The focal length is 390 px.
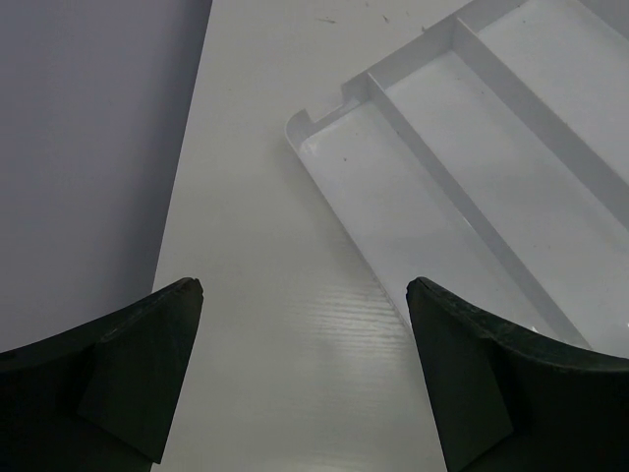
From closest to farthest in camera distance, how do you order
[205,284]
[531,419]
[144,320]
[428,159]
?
[531,419], [144,320], [428,159], [205,284]

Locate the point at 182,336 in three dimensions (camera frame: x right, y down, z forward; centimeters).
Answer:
(-4.6, 3.2, 13.1)

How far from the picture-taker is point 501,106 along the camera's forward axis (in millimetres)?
292

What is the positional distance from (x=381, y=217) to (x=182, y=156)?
0.187 m

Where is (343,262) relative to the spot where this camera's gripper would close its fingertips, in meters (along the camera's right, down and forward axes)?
(0.025, -0.001, 0.135)

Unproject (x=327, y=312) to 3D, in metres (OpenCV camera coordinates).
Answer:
(0.007, 0.050, 0.275)

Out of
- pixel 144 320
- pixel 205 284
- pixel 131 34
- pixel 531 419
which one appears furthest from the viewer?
pixel 131 34

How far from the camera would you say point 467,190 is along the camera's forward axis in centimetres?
27.8

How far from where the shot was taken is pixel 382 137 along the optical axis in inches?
12.02

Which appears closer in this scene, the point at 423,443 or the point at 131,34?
the point at 423,443

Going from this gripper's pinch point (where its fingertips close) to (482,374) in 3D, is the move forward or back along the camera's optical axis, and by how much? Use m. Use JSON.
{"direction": "back", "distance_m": 0.066}

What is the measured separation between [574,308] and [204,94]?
0.345 metres

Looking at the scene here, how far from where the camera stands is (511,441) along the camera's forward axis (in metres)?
0.071

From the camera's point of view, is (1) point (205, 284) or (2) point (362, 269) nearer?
(2) point (362, 269)

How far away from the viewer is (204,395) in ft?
0.902

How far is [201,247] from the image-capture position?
1.021ft

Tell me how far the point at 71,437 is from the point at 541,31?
381mm

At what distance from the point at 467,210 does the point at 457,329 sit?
0.188m

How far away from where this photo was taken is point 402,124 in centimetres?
28.9

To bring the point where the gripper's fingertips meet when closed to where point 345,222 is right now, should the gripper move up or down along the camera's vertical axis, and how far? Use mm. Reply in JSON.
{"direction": "up", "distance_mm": 30}

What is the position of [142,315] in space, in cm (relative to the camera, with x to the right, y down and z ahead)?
(-4.7, 2.0, 10.4)

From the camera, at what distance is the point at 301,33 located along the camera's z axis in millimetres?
360

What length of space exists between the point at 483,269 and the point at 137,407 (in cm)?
22.9

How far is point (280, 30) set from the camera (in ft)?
1.201

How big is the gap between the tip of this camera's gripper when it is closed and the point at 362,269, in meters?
0.136

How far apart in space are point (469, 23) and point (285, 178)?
190 mm

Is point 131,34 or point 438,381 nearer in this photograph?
point 438,381
